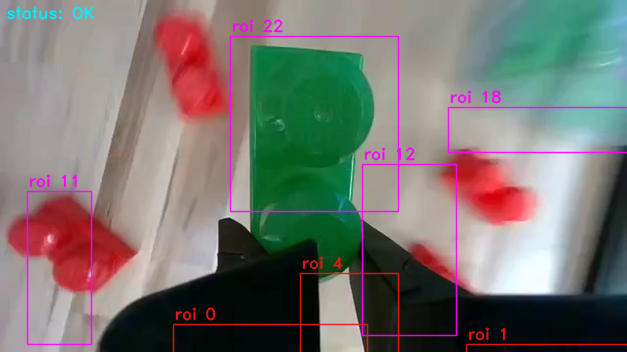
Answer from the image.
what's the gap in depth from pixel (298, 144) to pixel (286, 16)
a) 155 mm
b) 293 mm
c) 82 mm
a) 155 mm
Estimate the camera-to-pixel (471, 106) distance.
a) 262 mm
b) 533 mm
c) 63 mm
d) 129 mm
a) 262 mm
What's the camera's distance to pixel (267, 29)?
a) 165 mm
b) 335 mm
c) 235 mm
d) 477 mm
c) 235 mm
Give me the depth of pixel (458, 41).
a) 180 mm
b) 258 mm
b) 258 mm
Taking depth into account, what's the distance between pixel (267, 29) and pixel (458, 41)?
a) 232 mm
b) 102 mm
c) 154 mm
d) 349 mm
c) 154 mm
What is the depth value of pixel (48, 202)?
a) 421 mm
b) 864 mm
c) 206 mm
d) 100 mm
c) 206 mm
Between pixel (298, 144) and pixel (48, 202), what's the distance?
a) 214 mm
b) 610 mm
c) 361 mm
a) 214 mm
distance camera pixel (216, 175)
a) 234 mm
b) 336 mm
a) 234 mm
